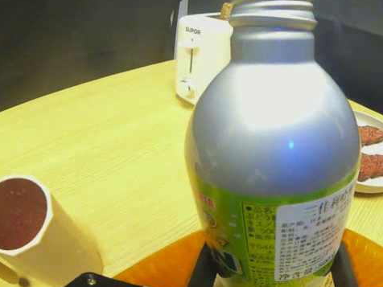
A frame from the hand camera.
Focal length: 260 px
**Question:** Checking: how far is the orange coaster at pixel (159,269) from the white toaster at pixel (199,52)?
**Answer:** Roughly 382 mm.

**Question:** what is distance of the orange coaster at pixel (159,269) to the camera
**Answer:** Roughly 108 mm.

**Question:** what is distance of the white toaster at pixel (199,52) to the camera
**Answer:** Roughly 410 mm.

